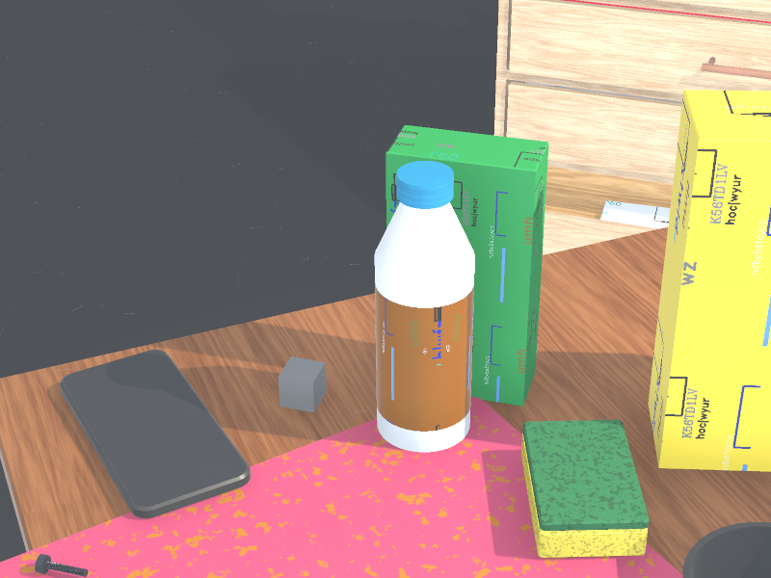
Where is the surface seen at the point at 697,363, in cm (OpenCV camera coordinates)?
(16.6, 4.0, 73.6)

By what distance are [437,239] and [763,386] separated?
0.193 metres

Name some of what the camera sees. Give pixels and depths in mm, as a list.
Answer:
- sponge (583,489): 720 mm
- phone (153,433): 791 mm

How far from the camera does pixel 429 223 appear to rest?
2.371 feet

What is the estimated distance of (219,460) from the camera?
0.769 metres

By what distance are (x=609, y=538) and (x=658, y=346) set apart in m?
0.132

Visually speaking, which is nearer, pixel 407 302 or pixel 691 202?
pixel 691 202

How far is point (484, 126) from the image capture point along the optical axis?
109.25 inches

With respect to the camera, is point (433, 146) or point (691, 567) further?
point (433, 146)

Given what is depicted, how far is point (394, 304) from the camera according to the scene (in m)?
0.741

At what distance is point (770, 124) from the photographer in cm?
68.1

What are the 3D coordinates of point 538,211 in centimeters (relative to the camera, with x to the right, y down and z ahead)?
(8.5, -4.3, 77.1)

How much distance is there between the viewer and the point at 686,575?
1.835ft

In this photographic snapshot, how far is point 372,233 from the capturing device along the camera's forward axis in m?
2.410

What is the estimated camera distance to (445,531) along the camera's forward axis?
2.397ft

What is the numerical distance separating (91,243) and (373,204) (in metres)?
0.505

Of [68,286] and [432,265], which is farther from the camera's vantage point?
[68,286]
